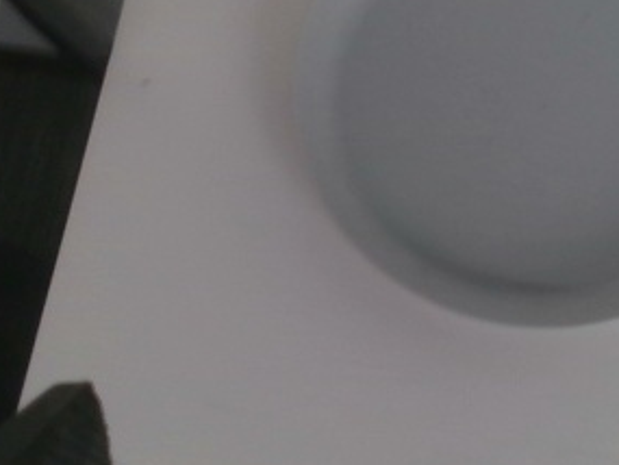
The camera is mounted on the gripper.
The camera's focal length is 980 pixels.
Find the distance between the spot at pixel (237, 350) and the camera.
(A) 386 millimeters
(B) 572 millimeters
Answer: (A)
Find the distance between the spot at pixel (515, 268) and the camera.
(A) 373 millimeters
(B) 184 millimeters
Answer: (A)
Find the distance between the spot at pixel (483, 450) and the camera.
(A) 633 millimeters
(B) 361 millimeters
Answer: (B)
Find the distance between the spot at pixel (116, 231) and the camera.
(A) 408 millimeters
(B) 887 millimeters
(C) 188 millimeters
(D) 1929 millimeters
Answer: (A)
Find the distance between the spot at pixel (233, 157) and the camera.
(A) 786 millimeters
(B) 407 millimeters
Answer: (B)
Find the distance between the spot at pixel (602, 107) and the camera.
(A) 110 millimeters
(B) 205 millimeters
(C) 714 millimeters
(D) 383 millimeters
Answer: (D)
